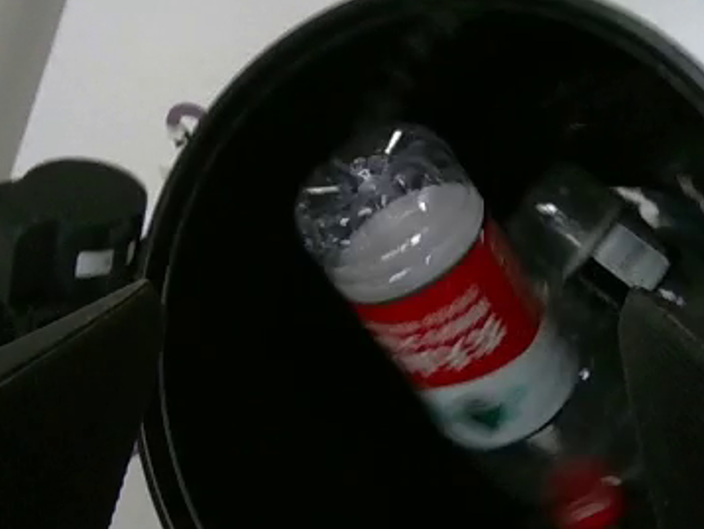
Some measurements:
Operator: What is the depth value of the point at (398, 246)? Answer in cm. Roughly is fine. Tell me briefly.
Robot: I'd estimate 32 cm.
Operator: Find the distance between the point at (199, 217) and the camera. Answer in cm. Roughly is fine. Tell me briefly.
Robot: Approximately 30 cm.
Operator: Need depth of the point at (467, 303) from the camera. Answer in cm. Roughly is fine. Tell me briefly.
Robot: Looks like 32 cm.
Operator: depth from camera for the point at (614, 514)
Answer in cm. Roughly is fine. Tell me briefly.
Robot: Close to 35 cm.
